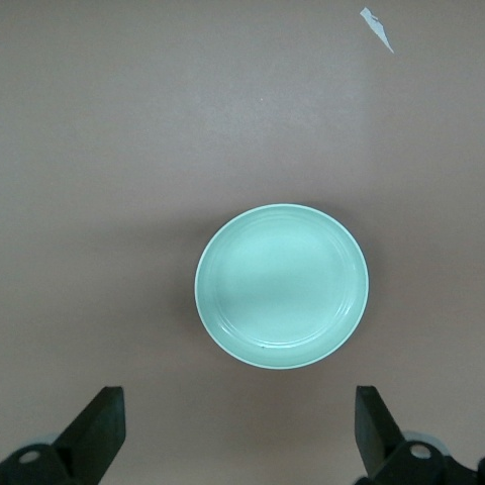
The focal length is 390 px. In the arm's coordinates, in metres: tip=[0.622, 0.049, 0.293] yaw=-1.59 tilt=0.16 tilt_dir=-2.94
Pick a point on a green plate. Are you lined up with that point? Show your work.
Green plate: at (281, 277)
Where the gripper would land: (247, 238)
Error right in the image ≈ 0.039 m
Error up in the image ≈ -0.047 m
Image right, in the arm's axes = (cos(yaw), sin(yaw)) = (cos(-1.59), sin(-1.59)) = (-0.019, -1.000)
Image up, in the arm's axes = (-sin(yaw), cos(yaw)) = (1.000, -0.019)
Move = error right × image right + error up × image up = 0.039 × (-0.019, -1.000) + (-0.047) × (1.000, -0.019) = (-0.048, -0.038) m
New position = tip + move = (0.622, 0.049) + (-0.048, -0.038) = (0.574, 0.011) m
Distance to move = √((-0.048)² + (-0.038)²) = 0.061 m
Lined up (within 0.02 m)? 0.061 ≥ 0.02, so no
